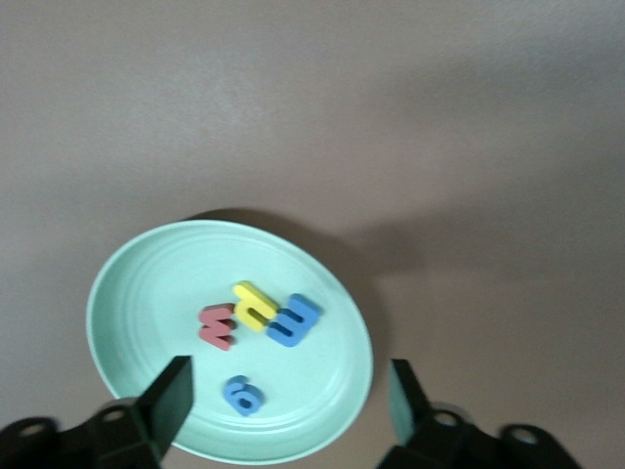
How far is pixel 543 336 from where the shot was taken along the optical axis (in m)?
0.25

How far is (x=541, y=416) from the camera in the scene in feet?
0.91

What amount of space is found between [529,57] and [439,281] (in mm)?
138

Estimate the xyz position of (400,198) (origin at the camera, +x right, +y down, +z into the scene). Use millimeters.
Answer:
(53, -25, 234)

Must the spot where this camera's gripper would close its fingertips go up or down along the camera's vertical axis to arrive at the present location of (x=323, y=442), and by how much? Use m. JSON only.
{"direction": "down", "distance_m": 0.085}

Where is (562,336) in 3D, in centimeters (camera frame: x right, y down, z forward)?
(16.7, 6.6, 25.3)

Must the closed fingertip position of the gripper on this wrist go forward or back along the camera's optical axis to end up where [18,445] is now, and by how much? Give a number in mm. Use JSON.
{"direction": "back", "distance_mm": 70}

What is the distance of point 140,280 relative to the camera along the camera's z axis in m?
0.27

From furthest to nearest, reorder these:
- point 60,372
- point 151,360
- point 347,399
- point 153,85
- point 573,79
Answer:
point 60,372 > point 151,360 > point 347,399 > point 153,85 > point 573,79

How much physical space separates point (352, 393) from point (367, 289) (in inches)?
2.92

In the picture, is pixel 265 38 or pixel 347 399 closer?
pixel 265 38

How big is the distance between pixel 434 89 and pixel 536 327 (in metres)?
0.17

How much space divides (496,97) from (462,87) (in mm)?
20

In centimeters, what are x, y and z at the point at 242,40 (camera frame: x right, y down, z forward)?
(-4.1, -11.2, 21.3)

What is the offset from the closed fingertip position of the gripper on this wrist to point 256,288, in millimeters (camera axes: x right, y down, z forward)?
(-31, -28, 98)

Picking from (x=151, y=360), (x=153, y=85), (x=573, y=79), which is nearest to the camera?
(x=573, y=79)

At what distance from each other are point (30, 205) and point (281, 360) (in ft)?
0.69

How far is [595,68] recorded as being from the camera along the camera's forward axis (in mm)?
198

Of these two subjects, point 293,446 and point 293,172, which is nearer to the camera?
point 293,172

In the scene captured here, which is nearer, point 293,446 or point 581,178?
point 581,178

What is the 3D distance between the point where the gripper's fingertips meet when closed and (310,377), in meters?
0.13

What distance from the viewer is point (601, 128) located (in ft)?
0.68

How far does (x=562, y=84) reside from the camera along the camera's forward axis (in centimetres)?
20.2

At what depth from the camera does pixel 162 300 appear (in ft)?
0.91

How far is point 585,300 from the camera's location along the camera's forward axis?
0.795 feet

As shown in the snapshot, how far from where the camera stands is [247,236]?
0.802 ft

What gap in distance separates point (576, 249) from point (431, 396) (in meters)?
0.14
